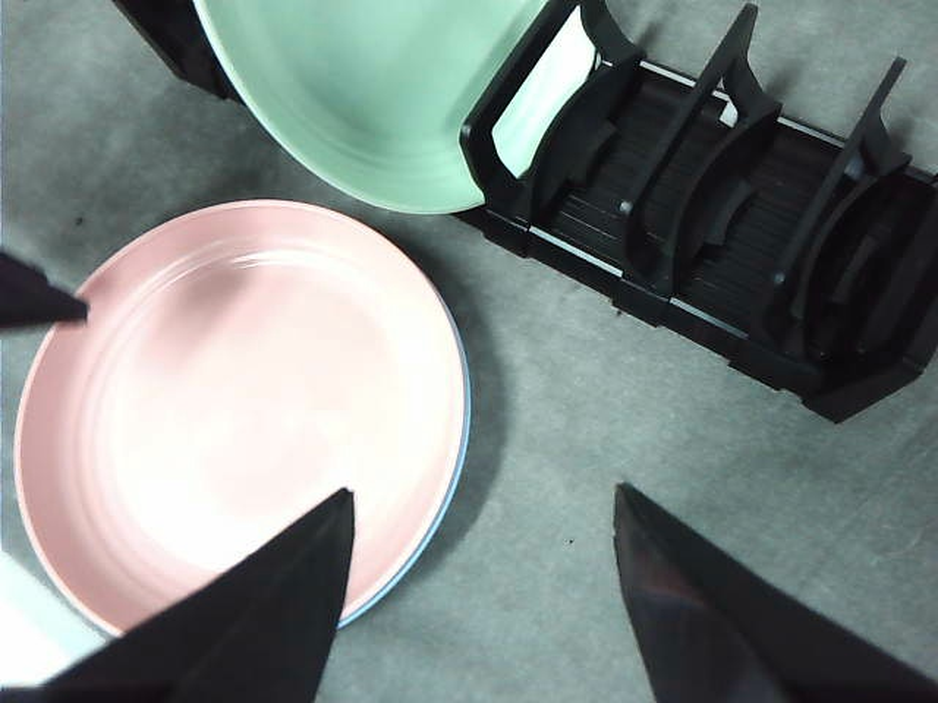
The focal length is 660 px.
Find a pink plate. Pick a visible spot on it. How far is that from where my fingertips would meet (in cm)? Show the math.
Where the fingertips would meet: at (485, 508), depth ≈ 12.3 cm
Pink plate: at (236, 412), depth ≈ 31.7 cm
Ahead = object depth − fingertip depth = 31.7 − 12.3 = 19.4 cm
Right of the fingertips ≈ -11.8 cm
Down from the fingertips ≈ 0.0 cm
Straight-line distance = √(ahead² + right² + down²) = √(19.4² + (-11.8)² + 0.0²) = 22.7 cm
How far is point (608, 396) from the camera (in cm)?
29.9
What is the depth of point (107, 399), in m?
0.319
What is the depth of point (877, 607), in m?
0.259
